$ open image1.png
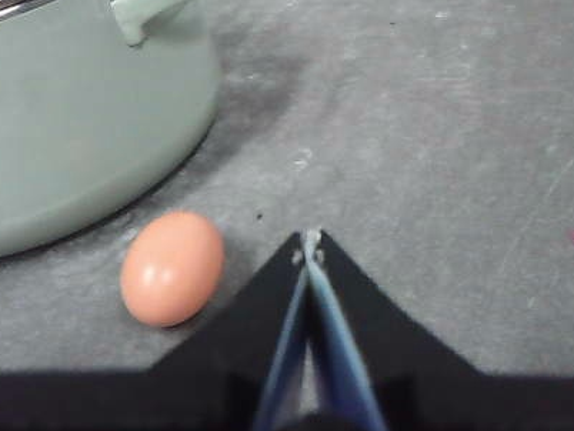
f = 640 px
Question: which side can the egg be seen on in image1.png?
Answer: left

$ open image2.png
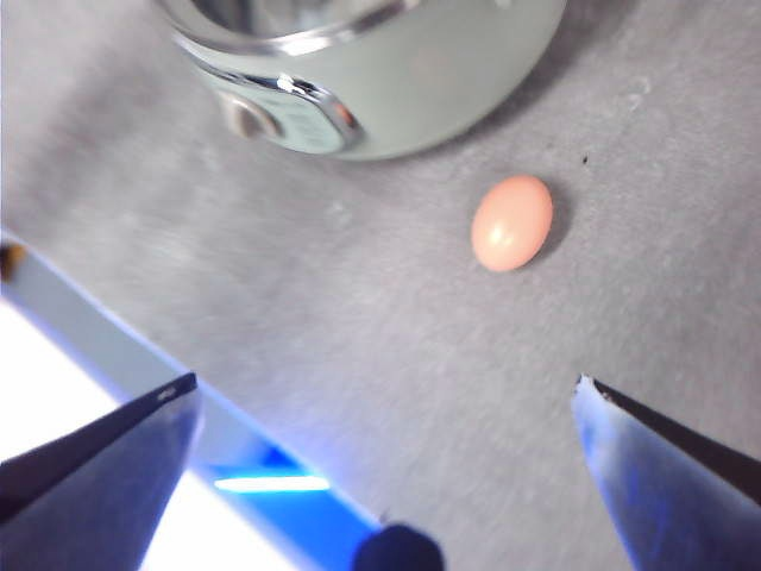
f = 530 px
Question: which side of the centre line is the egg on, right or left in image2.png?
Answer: right

